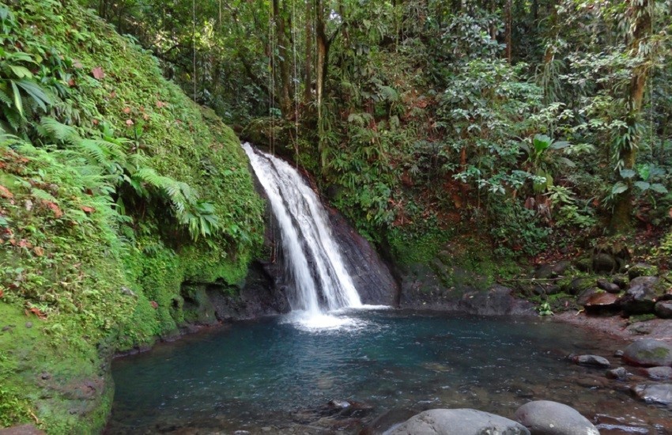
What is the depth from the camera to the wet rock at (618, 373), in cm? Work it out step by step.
Edge pixels: (606, 371), (628, 374)
Actual span across the line of sight ~ 30.0 cm
Apparent span = sqrt((628 - 606)**2 + (374 - 371)**2) = 22 px
Focal length ~ 430 px
Depth = focal length * actual span / apparent span = 430 * 30.0 / 22 = 586.4 cm
